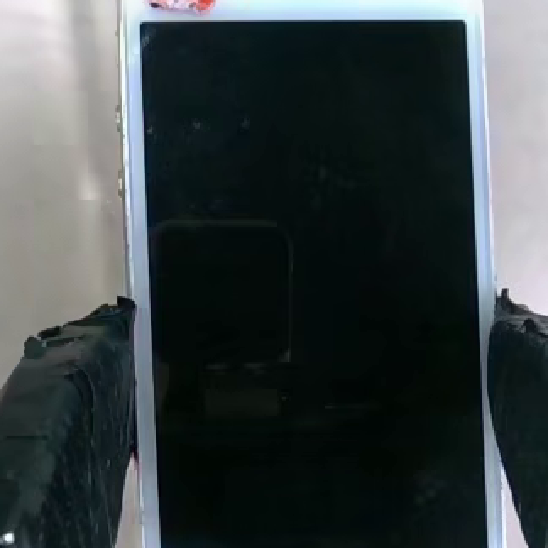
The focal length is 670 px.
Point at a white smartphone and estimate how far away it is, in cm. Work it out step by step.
Position in the image: (305, 298)
Endpoints: (136, 309), (493, 293)
Size in pixels = √((493 − 136)² + (309 − 293)²) = 357 px
Actual size ≈ 5.2 cm
Distance = focal length × actual size / size in pixels = 670 × 5.2 / 357 = 9.8 cm
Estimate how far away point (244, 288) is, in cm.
9.5
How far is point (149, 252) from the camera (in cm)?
9.5
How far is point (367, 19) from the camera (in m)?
0.099
